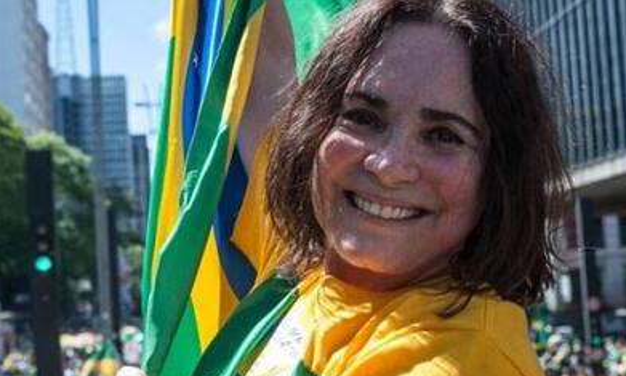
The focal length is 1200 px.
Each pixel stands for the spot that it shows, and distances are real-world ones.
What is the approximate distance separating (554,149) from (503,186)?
13cm

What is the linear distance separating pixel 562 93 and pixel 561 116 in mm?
39

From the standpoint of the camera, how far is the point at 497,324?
1444 millimetres

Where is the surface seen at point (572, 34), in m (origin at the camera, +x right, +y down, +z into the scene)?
(7.31, -4.33, 33.79)

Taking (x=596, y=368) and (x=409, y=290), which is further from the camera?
(x=596, y=368)

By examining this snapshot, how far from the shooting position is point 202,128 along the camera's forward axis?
200 centimetres

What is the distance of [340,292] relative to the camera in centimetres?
163

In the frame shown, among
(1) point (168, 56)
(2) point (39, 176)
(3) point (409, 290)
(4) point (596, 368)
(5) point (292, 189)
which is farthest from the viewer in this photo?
(4) point (596, 368)

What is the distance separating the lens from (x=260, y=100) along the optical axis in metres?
2.17

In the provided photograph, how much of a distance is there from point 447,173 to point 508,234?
0.42 feet

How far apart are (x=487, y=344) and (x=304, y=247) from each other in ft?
1.68

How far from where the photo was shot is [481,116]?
159 cm

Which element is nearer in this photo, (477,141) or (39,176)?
(477,141)

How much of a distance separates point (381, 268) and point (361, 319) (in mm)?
72

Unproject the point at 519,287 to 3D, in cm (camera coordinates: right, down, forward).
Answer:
(28, 14, 164)

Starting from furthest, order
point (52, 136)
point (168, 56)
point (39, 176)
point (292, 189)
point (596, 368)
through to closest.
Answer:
point (52, 136) → point (596, 368) → point (39, 176) → point (168, 56) → point (292, 189)

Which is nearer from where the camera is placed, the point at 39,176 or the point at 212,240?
the point at 212,240

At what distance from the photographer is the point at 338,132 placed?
5.36 feet

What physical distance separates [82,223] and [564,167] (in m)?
65.3

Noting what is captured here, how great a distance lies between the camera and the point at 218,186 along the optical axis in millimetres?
1966

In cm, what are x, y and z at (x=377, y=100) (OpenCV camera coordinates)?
(8, -12, 159)

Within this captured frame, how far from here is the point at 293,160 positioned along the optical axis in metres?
1.80

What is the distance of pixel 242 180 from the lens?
211 cm
